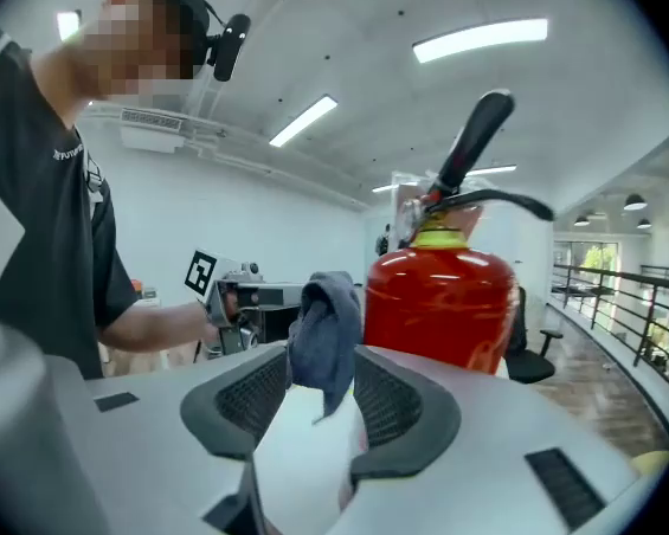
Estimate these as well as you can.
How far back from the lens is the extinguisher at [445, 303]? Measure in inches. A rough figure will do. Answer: roughly 4 in
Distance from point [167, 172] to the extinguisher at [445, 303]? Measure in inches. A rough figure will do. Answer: roughly 152 in
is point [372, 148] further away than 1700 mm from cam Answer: yep
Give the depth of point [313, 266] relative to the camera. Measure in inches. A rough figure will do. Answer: roughly 183 in
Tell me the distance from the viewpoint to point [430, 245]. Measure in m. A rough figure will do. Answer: roughly 0.13 m
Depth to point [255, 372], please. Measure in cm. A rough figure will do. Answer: roughly 7 cm
